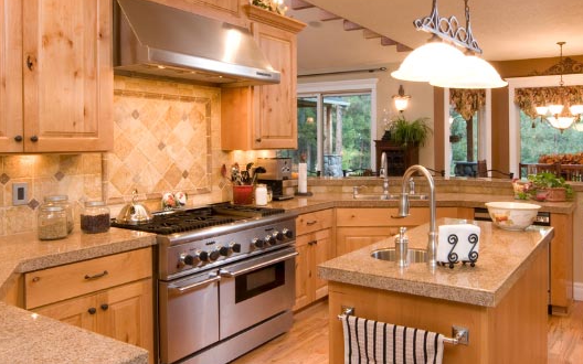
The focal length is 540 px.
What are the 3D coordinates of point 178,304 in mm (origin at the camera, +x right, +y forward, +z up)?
(-607, 2933, -663)

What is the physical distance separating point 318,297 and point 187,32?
232 cm

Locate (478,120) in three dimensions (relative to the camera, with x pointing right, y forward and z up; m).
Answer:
(3.26, 9.41, 1.06)

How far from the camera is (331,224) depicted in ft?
14.8

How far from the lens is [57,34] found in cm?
273

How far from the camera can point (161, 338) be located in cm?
290

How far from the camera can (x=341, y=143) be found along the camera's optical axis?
1053 cm

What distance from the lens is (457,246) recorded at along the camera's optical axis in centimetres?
203

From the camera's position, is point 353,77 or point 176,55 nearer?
point 176,55

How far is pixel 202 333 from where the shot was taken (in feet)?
10.1

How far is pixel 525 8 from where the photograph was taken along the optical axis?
5.65 meters

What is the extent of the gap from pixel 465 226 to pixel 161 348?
69.4 inches

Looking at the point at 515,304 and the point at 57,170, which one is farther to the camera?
the point at 57,170

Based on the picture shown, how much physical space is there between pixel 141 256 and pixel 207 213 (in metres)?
0.90

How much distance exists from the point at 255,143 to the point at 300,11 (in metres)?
2.94

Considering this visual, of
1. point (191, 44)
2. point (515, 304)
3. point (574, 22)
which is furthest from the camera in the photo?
point (574, 22)

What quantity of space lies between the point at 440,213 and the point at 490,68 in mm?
2387

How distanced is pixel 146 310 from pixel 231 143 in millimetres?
1654

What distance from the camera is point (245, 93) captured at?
13.4 ft

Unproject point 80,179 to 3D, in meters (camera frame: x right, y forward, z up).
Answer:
(-1.22, 3.19, 0.01)

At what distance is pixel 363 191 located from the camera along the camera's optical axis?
5.24m

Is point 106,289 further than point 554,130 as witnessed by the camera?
No

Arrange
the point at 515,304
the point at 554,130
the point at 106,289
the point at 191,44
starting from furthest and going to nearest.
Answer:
the point at 554,130, the point at 191,44, the point at 106,289, the point at 515,304
